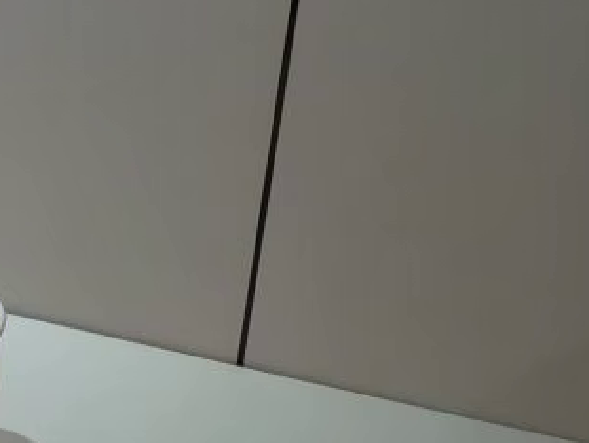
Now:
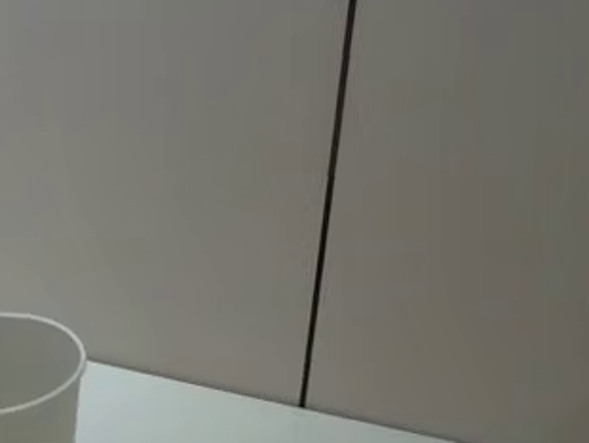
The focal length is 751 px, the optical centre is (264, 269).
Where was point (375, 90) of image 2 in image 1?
[325, 27]
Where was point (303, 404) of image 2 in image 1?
[241, 361]
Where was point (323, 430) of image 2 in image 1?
[262, 388]
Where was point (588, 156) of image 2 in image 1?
[545, 106]
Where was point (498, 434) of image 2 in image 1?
[440, 391]
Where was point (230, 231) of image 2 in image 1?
[165, 177]
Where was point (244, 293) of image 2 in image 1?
[179, 244]
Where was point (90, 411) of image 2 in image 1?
[11, 370]
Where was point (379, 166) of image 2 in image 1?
[327, 110]
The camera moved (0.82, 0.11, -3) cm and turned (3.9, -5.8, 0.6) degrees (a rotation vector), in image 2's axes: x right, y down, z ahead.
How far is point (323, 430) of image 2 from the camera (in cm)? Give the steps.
Match in image 1: (262, 388)
Lens distortion: small
Corrected for the turn = (262, 388) rotated by (-3.9, 5.8, -0.6) degrees = (340, 441)
Disparity in x = 340 - 323 = 17 px
Pixels from centre = 340 - 264 = 76 px
Depth = (focal length * move right - pixels from centre * move ahead) / disparity = (751 * 0.82 - 76 * (-3)) / 17 = (615.82 - (-228)) / 17 = 843.82 / 17 = 49.6 cm
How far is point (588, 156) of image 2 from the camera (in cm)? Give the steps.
Match in image 1: (545, 106)
Lens distortion: small
Corrected for the turn = (545, 106) rotated by (-3.9, 5.8, -0.6) degrees = (630, 149)
Disparity in x = 630 - 588 = 42 px
Pixels from centre = 630 - 264 = 366 px
Depth = (focal length * move right - pixels from centre * move ahead) / disparity = (751 * 0.82 - 366 * (-3)) / 42 = (615.82 - (-1098)) / 42 = 1713.82 / 42 = 40.8 cm
